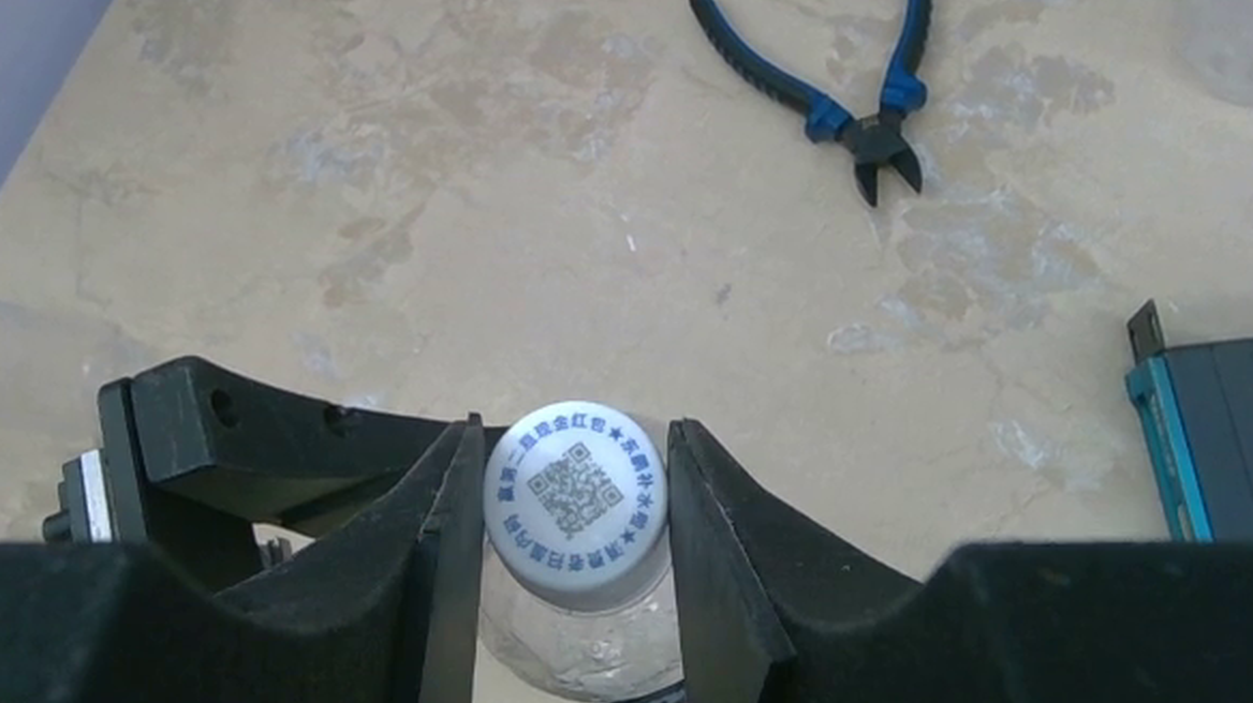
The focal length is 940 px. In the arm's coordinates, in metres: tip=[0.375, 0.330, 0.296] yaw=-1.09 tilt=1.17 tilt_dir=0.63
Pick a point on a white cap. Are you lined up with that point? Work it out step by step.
White cap: pixel (573, 485)
Spot straight below the gripper: (578, 452)
Offset right in the image ~ 0.002 m
Offset up in the image ~ -0.007 m
Image right, in the arm's axes = (cos(yaw), sin(yaw)) = (cos(-1.09), sin(-1.09)) = (0.462, -0.887)
Image up, in the arm's axes = (-sin(yaw), cos(yaw)) = (0.887, 0.462)
Move = offset right * image right + offset up * image up = 0.002 * (0.462, -0.887) + (-0.007) * (0.887, 0.462) = (-0.005, -0.005) m
Goal = tip + move = (0.375, 0.330) + (-0.005, -0.005) = (0.370, 0.325) m
Distance to move = sqrt((-0.005)**2 + (-0.005)**2) = 0.007 m
Lined up (within 0.02 m)? 0.007 < 0.02, so yes
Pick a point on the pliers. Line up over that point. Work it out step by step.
Pliers: pixel (870, 136)
Spot straight below the gripper: (578, 452)
Offset right in the image ~ 0.053 m
Offset up in the image ~ 0.179 m
Image right, in the arm's axes = (cos(yaw), sin(yaw)) = (cos(-1.09), sin(-1.09)) = (0.462, -0.887)
Image up, in the arm's axes = (-sin(yaw), cos(yaw)) = (0.887, 0.462)
Move = offset right * image right + offset up * image up = 0.053 * (0.462, -0.887) + 0.179 * (0.887, 0.462) = (0.183, 0.036) m
Goal = tip + move = (0.375, 0.330) + (0.183, 0.036) = (0.558, 0.366) m
Distance to move = sqrt(0.183**2 + 0.036**2) = 0.187 m
Lined up before the move (within 0.02 m)? 0.187 >= 0.02, so no
